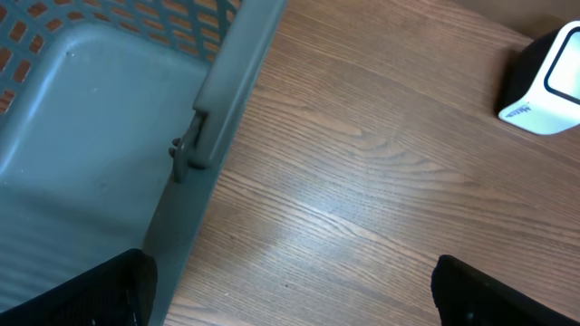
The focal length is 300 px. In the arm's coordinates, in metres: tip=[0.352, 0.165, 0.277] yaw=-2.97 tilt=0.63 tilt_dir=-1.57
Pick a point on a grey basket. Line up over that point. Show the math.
Grey basket: pixel (111, 62)
Going straight down, the gripper lands at: (261, 225)
Offset right in the image ≈ -0.199 m
Offset up in the image ≈ 0.205 m
Image right, in the arm's axes = (cos(yaw), sin(yaw)) = (cos(-2.97), sin(-2.97)) = (-0.985, -0.171)
Image up, in the arm's axes = (-sin(yaw), cos(yaw)) = (0.171, -0.985)
Move = offset right × image right + offset up × image up = -0.199 × (-0.985, -0.171) + 0.205 × (0.171, -0.985) = (0.231, -0.168) m
New position = tip + move = (0.352, 0.165) + (0.231, -0.168) = (0.583, -0.003) m
Length of the move = √(0.231² + (-0.168)²) = 0.286 m
Lined up before the move (within 0.02 m)? 0.286 ≥ 0.02, so no
